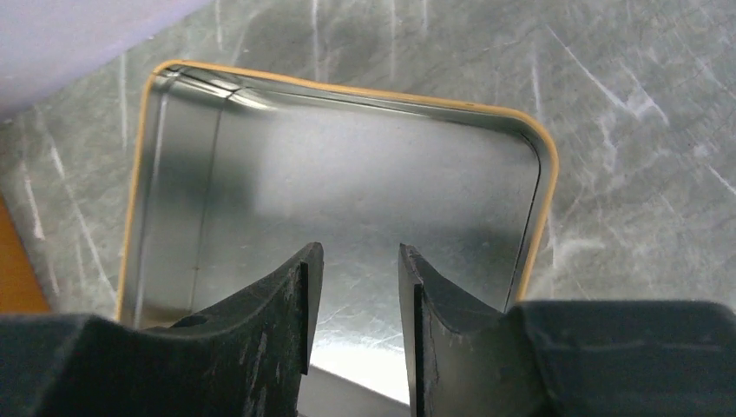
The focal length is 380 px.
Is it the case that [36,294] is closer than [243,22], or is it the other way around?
[243,22]

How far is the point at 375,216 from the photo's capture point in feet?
0.662

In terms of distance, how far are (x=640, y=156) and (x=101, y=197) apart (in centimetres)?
32.9

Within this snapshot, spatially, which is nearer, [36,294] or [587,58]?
[587,58]

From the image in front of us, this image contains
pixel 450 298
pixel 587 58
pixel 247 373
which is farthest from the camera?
pixel 587 58

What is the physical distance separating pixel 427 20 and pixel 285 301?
15.9cm

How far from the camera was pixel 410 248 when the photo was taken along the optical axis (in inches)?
5.61

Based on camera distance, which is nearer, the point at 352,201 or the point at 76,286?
the point at 352,201

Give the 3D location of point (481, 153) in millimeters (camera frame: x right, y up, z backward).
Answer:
(52, 26, -183)

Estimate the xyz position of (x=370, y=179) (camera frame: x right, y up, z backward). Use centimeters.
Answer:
(-0.3, 1.5, -20.2)

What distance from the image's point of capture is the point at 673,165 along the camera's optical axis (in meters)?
0.163

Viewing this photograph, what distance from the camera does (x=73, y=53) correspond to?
9.80 inches

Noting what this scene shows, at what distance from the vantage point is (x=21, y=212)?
0.957 feet

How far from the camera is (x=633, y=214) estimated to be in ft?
0.552

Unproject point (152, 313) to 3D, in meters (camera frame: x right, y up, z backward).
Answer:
(-0.124, -0.059, -0.209)

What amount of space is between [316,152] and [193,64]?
0.073 metres

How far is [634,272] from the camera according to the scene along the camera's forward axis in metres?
0.169

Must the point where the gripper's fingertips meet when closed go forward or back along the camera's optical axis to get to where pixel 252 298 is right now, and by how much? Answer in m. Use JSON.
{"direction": "back", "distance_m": 0.056}

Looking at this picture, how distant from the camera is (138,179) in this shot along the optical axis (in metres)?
0.187

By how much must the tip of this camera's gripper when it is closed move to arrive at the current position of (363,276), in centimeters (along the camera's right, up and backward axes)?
(-0.1, -1.9, -5.6)

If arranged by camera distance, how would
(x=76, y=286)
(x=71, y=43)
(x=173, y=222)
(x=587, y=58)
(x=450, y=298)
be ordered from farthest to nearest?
(x=76, y=286)
(x=71, y=43)
(x=173, y=222)
(x=587, y=58)
(x=450, y=298)

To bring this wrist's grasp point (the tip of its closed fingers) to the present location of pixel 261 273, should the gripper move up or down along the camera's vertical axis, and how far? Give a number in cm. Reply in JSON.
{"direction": "down", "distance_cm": 2.1}

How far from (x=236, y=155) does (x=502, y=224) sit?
0.157 metres

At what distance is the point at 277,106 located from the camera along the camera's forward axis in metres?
0.216

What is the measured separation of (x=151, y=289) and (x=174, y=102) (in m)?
0.102

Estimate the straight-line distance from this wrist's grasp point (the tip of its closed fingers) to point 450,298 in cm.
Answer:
6.4

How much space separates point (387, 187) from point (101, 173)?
8.32 inches
